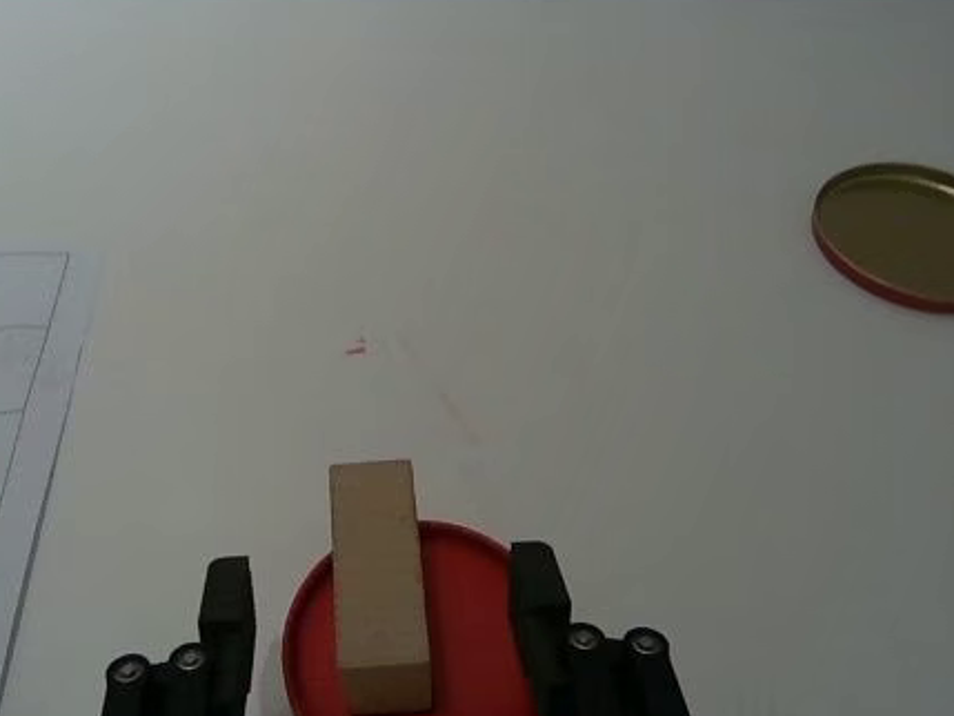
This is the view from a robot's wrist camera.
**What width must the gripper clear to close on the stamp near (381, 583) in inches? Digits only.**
0.7

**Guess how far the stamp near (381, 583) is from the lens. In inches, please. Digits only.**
6.9

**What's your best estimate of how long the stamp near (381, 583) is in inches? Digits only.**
2.1

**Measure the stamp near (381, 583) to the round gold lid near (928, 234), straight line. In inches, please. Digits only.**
9.1

